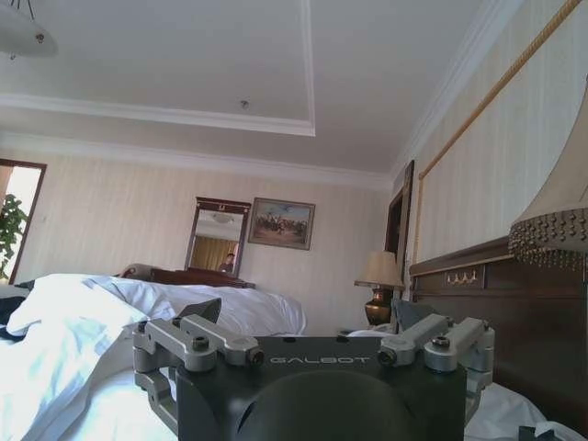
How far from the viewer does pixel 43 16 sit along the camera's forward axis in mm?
2704

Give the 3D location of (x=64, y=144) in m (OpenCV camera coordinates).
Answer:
(-3.204, -1.116, 5.093)

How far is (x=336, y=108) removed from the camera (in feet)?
10.44

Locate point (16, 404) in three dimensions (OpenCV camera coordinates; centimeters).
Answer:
(-59.4, 39.6, 77.8)

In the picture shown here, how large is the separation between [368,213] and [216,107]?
2221 millimetres

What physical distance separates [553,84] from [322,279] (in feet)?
11.28

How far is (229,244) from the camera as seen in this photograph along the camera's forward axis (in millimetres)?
4594

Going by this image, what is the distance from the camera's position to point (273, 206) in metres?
4.67

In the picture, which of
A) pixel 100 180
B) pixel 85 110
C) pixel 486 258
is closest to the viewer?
pixel 486 258

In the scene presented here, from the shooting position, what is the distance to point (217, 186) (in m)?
4.79

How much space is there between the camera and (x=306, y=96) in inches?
128.59

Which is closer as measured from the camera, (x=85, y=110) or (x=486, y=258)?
(x=486, y=258)

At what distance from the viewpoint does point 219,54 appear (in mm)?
2844

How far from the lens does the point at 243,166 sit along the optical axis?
189.33 inches

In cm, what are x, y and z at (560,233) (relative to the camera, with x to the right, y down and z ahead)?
(36.3, 1.5, 47.7)

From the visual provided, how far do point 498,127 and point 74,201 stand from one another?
16.730 feet

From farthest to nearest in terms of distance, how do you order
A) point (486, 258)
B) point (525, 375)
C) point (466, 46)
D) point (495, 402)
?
point (466, 46) → point (486, 258) → point (525, 375) → point (495, 402)

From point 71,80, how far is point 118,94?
0.44 metres

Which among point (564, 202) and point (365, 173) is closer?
point (564, 202)

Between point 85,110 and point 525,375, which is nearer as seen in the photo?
point 525,375

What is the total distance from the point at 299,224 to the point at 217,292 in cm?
275.9

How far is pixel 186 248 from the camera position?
15.313ft

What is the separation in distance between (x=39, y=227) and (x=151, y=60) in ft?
10.63
